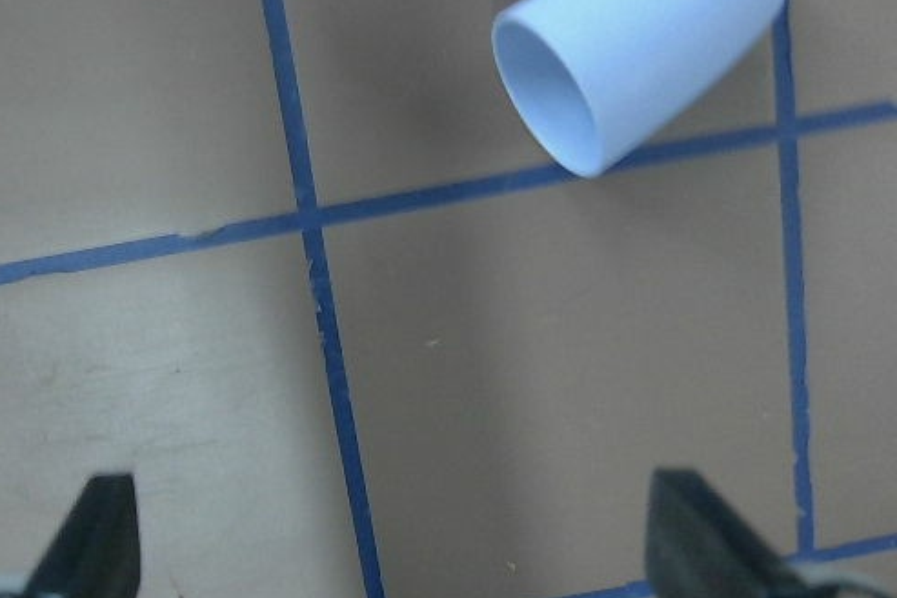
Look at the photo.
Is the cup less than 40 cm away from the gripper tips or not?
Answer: Yes
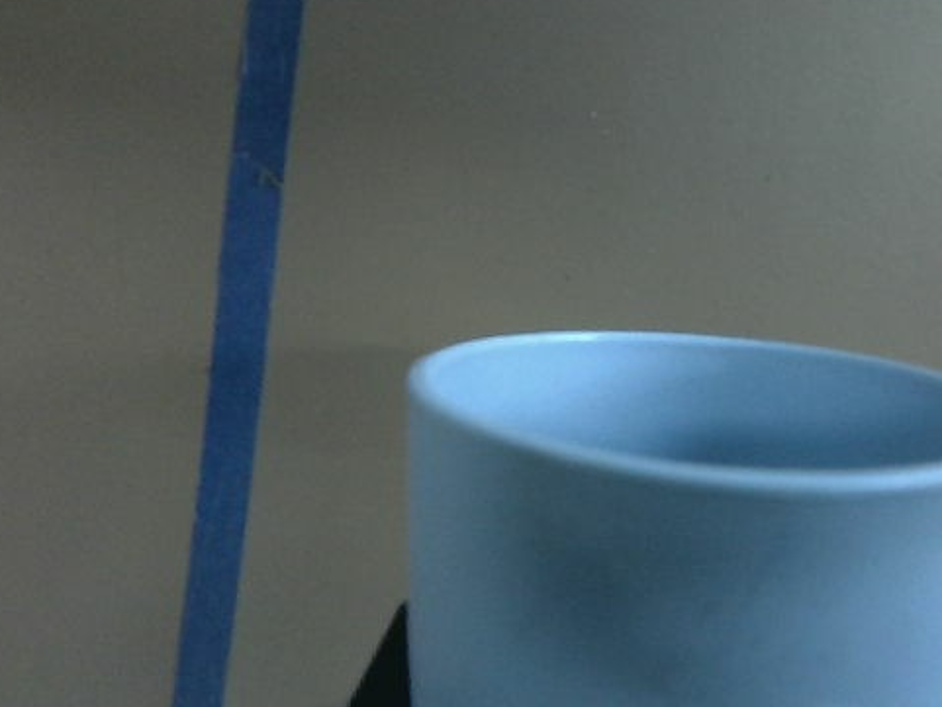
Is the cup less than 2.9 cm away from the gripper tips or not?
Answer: No
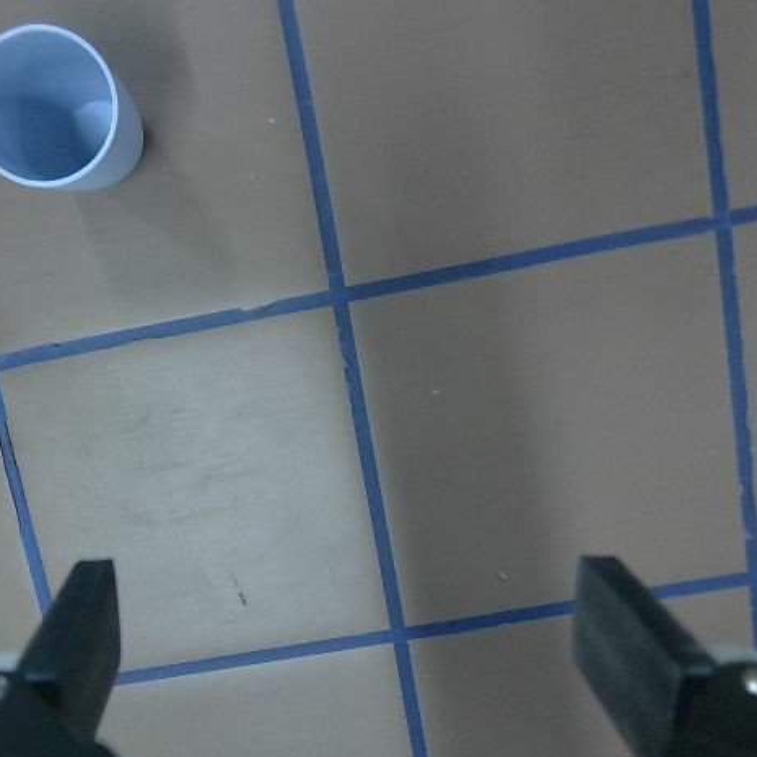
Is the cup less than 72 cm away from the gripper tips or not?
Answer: Yes
